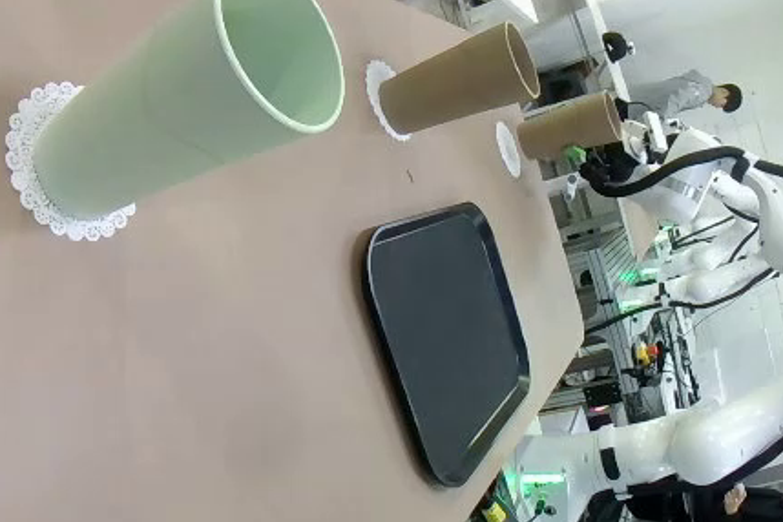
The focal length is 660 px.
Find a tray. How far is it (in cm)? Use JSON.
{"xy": [449, 338], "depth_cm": 70.9}
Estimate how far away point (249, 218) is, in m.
0.46
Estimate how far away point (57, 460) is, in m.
0.28
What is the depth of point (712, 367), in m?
2.73
